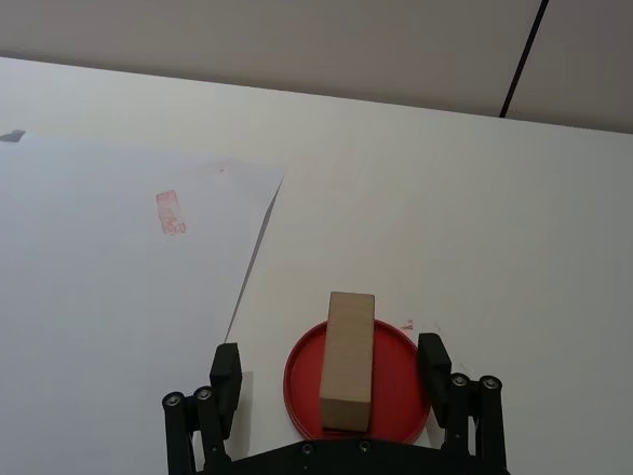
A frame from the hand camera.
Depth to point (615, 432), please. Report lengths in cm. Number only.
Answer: 18.3
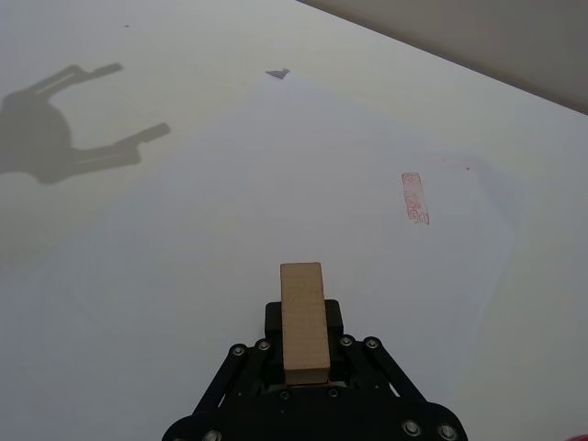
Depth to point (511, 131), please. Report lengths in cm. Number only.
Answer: 26.5
